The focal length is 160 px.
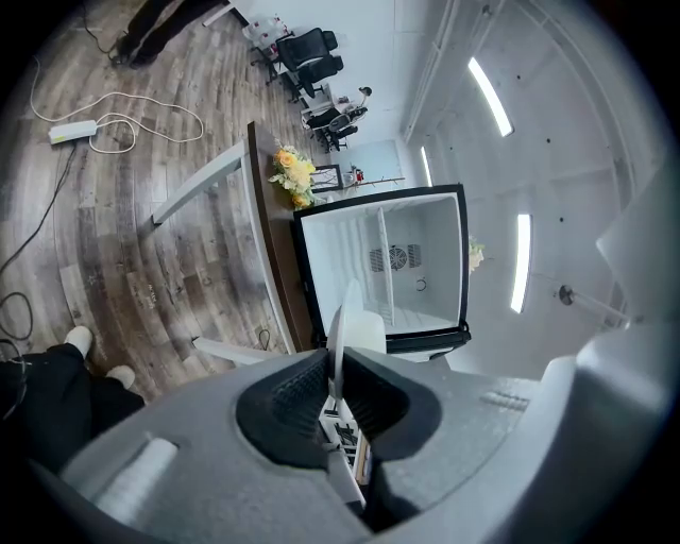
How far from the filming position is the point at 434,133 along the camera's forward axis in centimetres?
341.3

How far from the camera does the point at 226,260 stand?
3.325ft

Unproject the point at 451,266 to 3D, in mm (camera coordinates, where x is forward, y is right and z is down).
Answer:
(418, 334, -14)

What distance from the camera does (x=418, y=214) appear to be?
54.6cm

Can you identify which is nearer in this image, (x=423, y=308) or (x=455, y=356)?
(x=423, y=308)

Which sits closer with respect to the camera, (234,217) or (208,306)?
(208,306)

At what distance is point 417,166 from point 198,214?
5251mm

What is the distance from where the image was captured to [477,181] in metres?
2.619

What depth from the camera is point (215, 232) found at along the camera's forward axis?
92.4cm

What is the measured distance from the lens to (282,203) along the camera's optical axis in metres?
0.419

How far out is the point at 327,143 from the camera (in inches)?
151.45

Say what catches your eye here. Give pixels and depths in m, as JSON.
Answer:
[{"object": "plate", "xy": [340, 328], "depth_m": 0.106}]

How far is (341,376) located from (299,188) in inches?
18.74

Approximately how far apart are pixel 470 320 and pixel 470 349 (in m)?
0.970

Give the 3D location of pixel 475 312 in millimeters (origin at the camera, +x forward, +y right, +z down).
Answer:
(3120, 3316, 1021)

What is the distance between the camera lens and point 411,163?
3957mm

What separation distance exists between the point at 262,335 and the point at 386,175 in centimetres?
485.5

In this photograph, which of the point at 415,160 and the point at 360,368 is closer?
the point at 360,368
